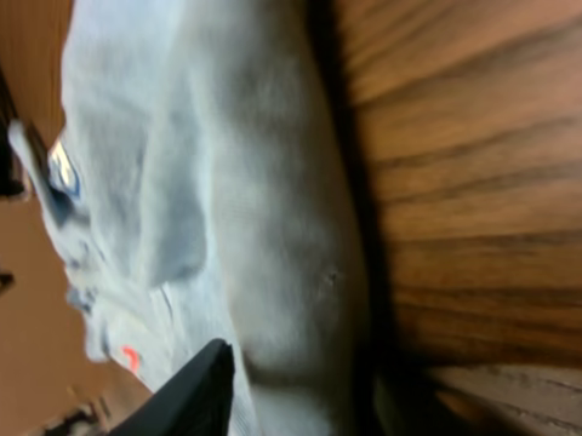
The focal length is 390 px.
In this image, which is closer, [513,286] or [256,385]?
[513,286]

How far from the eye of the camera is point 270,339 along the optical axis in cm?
8.0

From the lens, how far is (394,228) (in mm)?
77

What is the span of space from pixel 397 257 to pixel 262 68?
44 millimetres

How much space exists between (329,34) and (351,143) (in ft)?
0.07

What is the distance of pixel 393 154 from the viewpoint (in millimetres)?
72

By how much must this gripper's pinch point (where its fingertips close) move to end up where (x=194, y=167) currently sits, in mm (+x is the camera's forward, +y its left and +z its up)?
(7, 26, 47)

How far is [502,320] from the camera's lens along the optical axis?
0.06 metres

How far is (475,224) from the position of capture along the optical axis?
63 mm

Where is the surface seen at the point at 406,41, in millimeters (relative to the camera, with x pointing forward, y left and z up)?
(63, -19, 29)

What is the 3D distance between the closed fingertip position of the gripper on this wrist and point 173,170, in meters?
0.06

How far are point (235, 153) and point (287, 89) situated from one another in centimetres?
1.5

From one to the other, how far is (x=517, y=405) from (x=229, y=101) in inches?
2.91

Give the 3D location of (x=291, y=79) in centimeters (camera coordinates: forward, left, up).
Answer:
(7.1, 0.0, 2.5)

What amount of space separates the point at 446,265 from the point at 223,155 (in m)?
0.05

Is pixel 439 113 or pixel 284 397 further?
pixel 284 397

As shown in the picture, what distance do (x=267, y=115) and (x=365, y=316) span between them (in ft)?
0.15

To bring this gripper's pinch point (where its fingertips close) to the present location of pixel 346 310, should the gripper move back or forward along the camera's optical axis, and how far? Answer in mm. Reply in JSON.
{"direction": "back", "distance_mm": 17}

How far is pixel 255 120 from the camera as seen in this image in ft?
0.24

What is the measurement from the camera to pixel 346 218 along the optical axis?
76 millimetres

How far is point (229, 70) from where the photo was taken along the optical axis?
72 millimetres

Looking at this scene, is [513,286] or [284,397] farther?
[284,397]

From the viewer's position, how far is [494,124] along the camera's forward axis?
2.21 inches

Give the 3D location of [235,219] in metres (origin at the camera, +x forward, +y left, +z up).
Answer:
(0.078, 0.011, 0.000)

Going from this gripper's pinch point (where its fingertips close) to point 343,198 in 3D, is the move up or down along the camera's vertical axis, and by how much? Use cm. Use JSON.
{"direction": "up", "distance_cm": 3.8}
